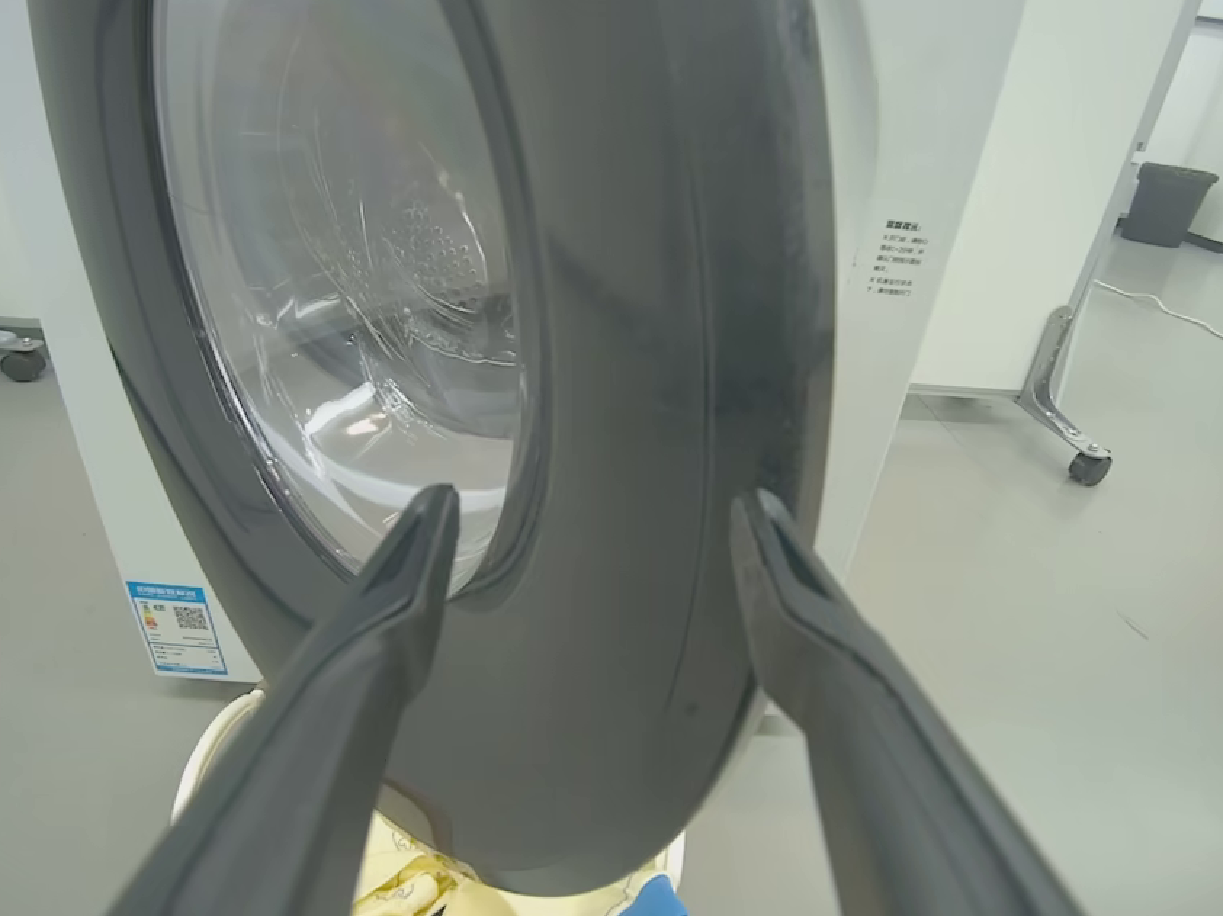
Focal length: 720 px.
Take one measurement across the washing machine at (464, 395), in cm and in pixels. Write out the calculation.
Real size ~ 58.1 cm
Opposite edges: (64, 395), (902, 395)
Apparent size = 902 - 64 = 838 px
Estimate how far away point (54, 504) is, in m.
0.88
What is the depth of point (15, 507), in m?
0.87
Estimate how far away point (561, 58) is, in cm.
11.4
